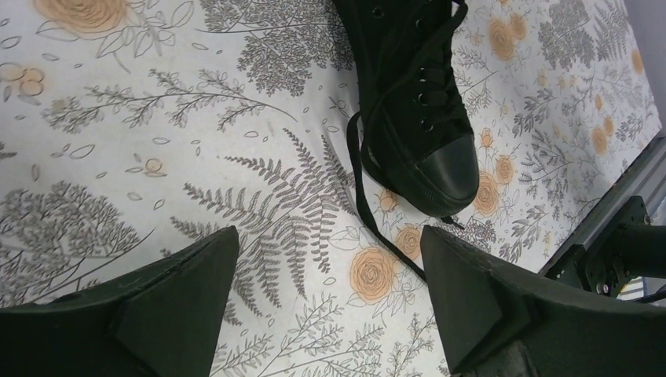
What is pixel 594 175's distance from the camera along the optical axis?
1.423ft

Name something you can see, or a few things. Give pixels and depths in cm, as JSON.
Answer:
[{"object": "upright shoe", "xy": [416, 94], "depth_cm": 22.2}]

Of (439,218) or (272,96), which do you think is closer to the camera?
(272,96)

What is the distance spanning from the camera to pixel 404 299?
0.259 metres

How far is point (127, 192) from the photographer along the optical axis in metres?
0.175

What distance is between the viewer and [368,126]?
0.753 ft

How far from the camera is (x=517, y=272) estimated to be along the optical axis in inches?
3.58

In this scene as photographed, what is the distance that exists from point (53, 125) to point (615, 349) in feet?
0.717

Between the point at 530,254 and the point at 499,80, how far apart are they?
18.4 centimetres

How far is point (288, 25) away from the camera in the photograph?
0.232m

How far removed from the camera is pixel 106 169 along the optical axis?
0.172 m

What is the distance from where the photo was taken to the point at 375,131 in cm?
23.0

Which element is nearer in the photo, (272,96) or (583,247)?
(272,96)

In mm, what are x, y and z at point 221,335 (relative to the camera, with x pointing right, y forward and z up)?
(-65, 191, -82)

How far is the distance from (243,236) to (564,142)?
398 mm

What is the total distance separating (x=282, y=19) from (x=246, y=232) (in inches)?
5.78

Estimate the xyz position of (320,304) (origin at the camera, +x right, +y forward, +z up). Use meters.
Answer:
(-0.009, 0.224, -0.074)

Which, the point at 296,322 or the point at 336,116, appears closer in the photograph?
the point at 296,322
